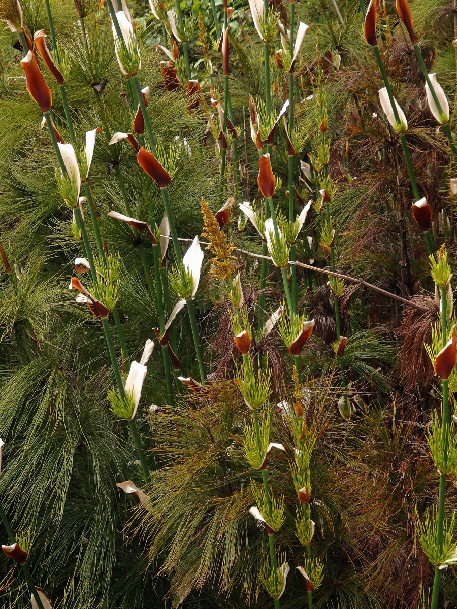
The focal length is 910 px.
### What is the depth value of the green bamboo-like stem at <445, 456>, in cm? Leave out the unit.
91.9

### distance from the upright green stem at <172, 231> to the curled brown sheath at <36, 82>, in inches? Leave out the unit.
9.7

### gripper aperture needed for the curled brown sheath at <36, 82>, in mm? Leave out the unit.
21

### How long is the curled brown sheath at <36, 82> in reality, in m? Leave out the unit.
0.070

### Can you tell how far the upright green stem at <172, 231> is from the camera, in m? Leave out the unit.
1.168

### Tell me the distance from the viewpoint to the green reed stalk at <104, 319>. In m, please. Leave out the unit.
1.128

